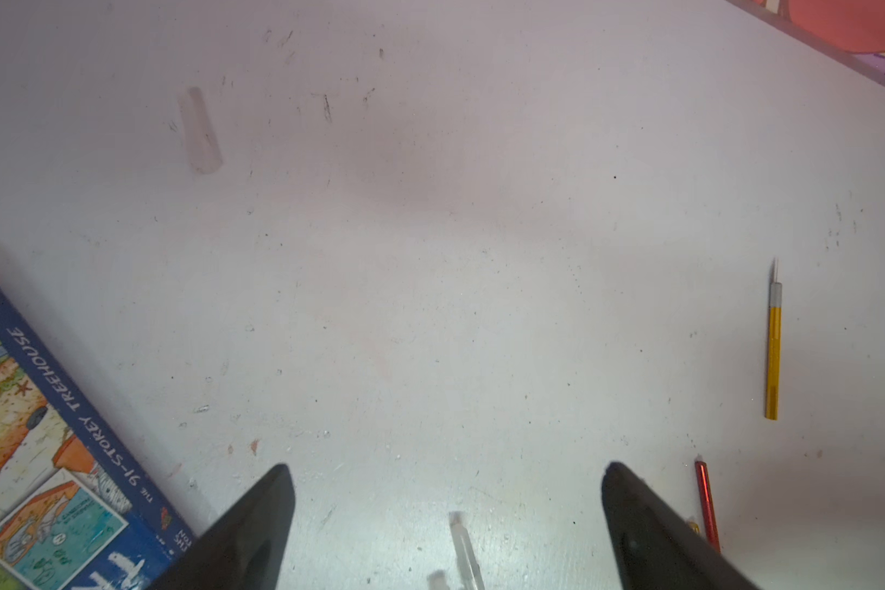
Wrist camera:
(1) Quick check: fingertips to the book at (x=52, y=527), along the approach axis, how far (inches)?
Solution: About 1.4 in along the axis.
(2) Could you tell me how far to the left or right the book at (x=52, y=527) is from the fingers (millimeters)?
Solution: Something like 175 mm left.
